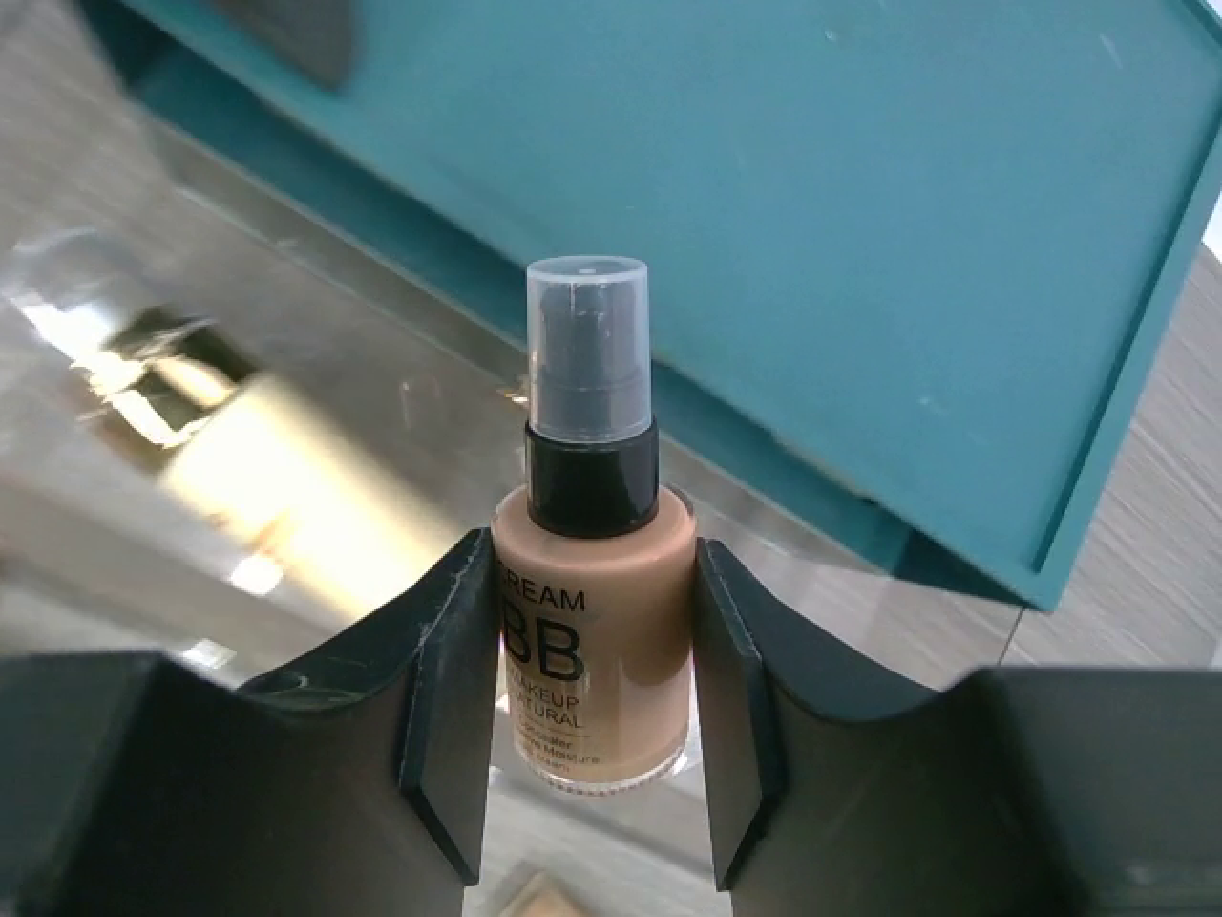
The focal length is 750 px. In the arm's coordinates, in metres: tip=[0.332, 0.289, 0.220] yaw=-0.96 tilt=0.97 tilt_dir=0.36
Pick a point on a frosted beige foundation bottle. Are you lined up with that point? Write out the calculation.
Frosted beige foundation bottle: at (596, 543)
Spot straight below the gripper: (599, 547)
Error right in the image ≈ -0.010 m
Error up in the image ≈ 0.002 m
Image right, in the arm's axes = (cos(yaw), sin(yaw)) = (cos(-0.96), sin(-0.96)) = (0.574, -0.819)
Image up, in the arm's axes = (-sin(yaw), cos(yaw)) = (0.819, 0.574)
Move = error right · image right + error up · image up = -0.010 · (0.574, -0.819) + 0.002 · (0.819, 0.574) = (-0.004, 0.009) m
New position = tip + move = (0.332, 0.289) + (-0.004, 0.009) = (0.328, 0.298) m
Distance to move = √((-0.004)² + 0.009²) = 0.010 m
Lined up (within 0.02 m)? 0.010 < 0.02, so yes
